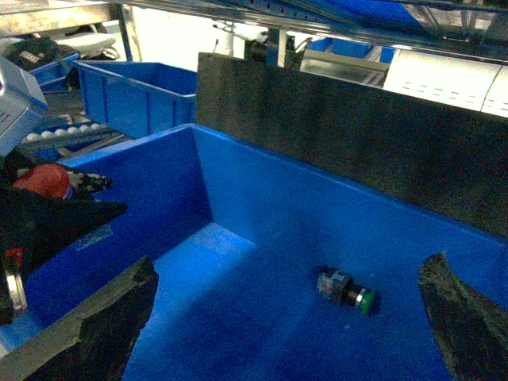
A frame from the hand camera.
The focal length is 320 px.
1. Which horizontal and vertical shift centers the end effector on the green button at (345, 290) in centimeters? Format: JSON Count left and up as positive.
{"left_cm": -10.5, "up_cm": -26.2}
2. gripper pushed 8 cm where it points... still short of the red button at (48, 181)? Format: JSON
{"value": true}
3. Sideways, where's the red button at (48, 181) compared to the fingertips in centimeters? Format: JSON Count left as positive.
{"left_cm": 16.6}
4. What is the remaining forward travel for the fingers to reach the green button at (345, 290) in centimeters? Format: JSON
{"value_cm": 23.3}
